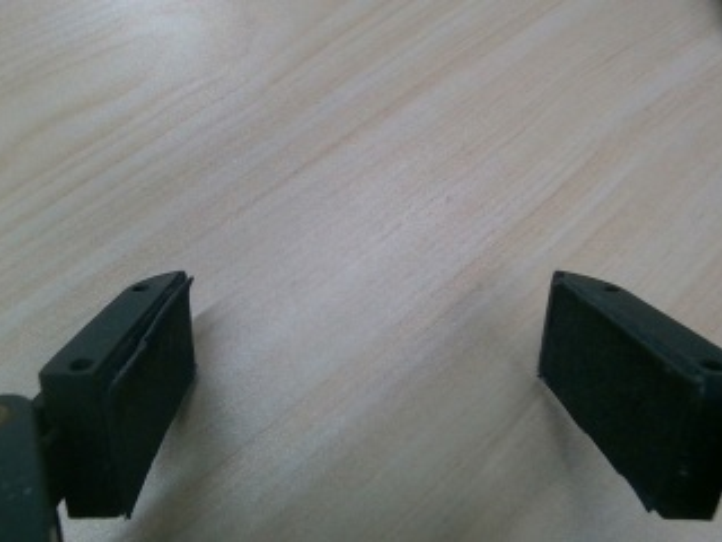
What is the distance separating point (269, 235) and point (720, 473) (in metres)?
0.089

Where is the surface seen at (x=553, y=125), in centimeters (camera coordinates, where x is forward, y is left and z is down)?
(14.0, -5.3, -4.0)

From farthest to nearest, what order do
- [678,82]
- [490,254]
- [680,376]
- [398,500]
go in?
1. [678,82]
2. [490,254]
3. [398,500]
4. [680,376]

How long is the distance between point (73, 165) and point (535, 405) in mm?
122

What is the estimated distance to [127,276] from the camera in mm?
106

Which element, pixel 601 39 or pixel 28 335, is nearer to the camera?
pixel 28 335

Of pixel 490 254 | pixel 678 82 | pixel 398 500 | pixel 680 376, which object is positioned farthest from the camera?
pixel 678 82

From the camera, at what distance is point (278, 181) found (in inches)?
4.74

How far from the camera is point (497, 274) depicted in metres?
0.117

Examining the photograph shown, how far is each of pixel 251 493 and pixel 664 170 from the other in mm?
131

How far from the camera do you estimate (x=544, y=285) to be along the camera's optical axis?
11.9 centimetres

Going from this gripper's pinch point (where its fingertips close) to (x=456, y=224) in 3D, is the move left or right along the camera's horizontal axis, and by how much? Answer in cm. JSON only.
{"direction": "right", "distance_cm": 2.3}

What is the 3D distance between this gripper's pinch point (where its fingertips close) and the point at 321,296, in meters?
0.010

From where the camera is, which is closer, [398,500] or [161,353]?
[161,353]

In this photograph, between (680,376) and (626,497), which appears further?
(626,497)

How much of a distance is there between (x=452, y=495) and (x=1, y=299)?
10.3cm

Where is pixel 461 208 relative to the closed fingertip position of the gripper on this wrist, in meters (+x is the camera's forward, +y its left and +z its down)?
(0.012, -0.025, -0.022)

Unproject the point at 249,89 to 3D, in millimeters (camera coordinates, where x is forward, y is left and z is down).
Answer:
(132, 31, -50)

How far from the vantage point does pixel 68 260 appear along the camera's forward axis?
0.105m

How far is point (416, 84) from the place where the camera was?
0.459ft

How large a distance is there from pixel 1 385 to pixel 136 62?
9.2 cm

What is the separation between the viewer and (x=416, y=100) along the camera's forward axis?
138 millimetres

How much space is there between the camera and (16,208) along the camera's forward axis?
0.361 feet

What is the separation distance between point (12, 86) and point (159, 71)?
0.039 meters

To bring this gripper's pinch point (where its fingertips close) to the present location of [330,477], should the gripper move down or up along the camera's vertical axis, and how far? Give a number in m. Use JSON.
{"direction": "down", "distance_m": 0.034}

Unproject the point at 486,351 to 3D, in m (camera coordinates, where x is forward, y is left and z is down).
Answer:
(0.109, -0.027, 0.017)

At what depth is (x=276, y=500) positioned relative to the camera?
0.301 ft
